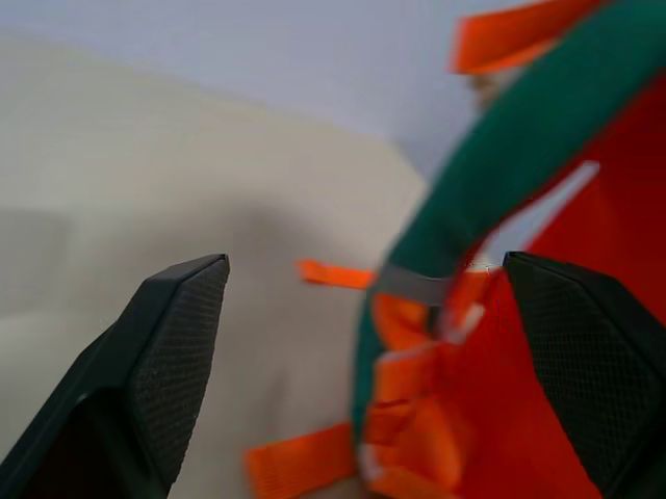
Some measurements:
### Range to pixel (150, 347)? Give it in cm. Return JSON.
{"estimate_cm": 6.2}

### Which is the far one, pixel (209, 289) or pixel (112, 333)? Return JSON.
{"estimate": "pixel (209, 289)"}

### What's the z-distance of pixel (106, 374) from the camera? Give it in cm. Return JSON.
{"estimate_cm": 5.7}

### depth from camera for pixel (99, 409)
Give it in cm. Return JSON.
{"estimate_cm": 5.6}

